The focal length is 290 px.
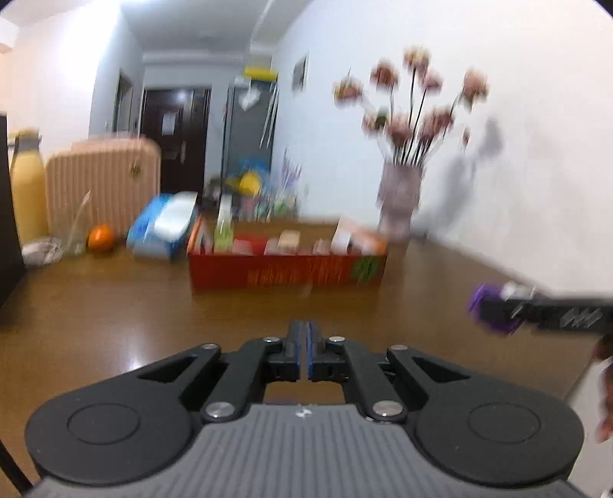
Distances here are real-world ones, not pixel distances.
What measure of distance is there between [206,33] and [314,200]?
10.209ft

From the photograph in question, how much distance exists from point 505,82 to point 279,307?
0.874 meters

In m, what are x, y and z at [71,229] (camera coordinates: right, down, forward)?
(-0.519, -0.059, 0.477)

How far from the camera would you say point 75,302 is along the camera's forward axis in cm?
32.5

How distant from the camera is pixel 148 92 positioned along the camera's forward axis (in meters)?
3.690

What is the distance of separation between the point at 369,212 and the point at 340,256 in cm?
98.3

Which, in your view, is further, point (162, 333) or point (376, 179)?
point (376, 179)

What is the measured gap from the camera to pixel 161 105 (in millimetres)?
3867

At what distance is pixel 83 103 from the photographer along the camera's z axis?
180.1 centimetres

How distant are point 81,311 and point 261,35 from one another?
3772 mm

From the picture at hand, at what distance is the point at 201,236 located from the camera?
51.4 cm

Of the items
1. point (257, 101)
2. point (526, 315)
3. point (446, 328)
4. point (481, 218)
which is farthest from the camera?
point (257, 101)

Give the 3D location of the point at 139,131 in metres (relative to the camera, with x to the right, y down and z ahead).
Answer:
(-2.775, -2.064, 3.868)

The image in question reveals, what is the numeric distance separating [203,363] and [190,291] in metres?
0.367

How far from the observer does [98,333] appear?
0.912ft

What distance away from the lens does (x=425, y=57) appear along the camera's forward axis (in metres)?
0.559

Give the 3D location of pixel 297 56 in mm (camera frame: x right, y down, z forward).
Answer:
(-83, -1927, 2286)

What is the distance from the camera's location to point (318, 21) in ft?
5.813

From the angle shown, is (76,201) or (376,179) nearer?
(76,201)

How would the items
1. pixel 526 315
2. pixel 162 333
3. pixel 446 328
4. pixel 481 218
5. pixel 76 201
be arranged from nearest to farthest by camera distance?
pixel 526 315 → pixel 162 333 → pixel 446 328 → pixel 76 201 → pixel 481 218

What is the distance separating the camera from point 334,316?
0.395 metres

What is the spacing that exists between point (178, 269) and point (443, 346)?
451 millimetres

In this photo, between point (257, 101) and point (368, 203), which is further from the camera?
point (257, 101)
